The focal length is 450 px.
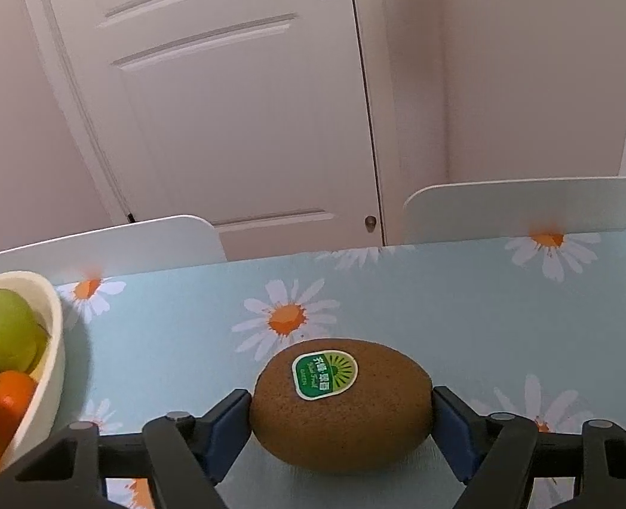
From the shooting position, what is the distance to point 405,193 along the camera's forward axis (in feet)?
4.01

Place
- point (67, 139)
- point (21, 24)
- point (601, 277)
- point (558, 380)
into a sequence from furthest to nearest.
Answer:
point (67, 139) → point (21, 24) → point (601, 277) → point (558, 380)

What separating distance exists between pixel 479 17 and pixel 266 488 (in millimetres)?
704

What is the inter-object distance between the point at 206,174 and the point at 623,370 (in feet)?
3.88

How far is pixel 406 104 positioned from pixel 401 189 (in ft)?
0.83

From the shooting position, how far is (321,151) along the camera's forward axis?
115.4cm

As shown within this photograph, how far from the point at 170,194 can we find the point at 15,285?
1059 mm

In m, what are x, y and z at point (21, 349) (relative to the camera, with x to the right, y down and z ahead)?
(-0.165, 0.049, 0.207)

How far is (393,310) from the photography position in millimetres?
212

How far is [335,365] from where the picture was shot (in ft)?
0.44

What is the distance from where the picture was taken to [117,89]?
3.474 feet

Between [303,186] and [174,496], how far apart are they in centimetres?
118.4

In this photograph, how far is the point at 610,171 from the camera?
29.4 centimetres

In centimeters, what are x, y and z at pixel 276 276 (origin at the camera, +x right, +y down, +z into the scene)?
(-2.0, 1.2, 24.5)

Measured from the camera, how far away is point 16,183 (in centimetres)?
90.3

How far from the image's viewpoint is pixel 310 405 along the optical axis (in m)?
0.12

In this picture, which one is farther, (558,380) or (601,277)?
(601,277)

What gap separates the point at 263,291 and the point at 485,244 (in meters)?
0.12

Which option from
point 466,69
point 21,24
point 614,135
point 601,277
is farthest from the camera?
point 21,24

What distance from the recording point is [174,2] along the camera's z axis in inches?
35.98

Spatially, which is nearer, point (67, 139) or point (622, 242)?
point (622, 242)

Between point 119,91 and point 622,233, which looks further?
point 119,91

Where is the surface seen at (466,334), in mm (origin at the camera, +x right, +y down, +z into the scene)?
(70, 36, 193)
